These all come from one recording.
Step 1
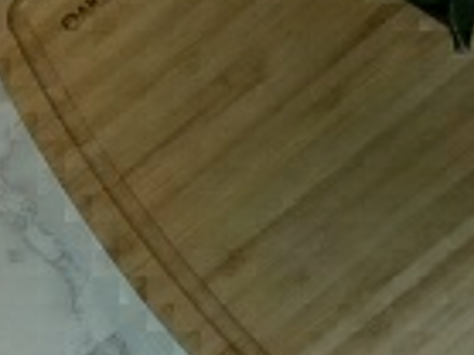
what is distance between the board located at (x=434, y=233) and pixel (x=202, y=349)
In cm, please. About 11.0 cm.
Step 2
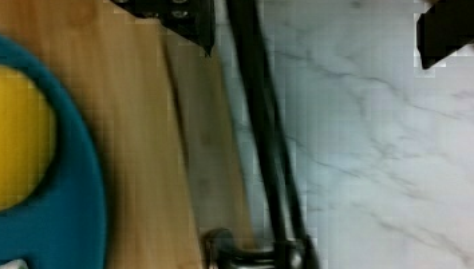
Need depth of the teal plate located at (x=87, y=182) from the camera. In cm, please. 22.9 cm from the camera.
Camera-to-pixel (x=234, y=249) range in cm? The depth is 26.8 cm.
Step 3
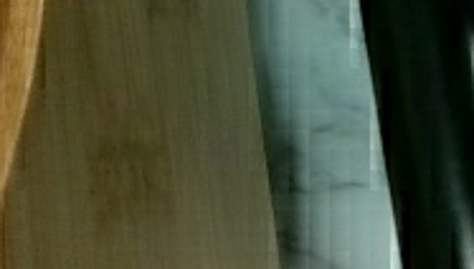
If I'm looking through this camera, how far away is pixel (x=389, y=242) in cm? Looks like 19.9 cm.
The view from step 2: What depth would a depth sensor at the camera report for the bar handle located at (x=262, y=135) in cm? 26.2 cm, roughly.
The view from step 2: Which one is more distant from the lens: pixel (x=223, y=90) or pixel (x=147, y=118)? Pixel (x=223, y=90) is further.
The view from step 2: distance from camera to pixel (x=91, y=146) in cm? I'd say 24.8 cm.
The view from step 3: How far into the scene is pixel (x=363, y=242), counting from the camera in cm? Estimated at 20.1 cm.
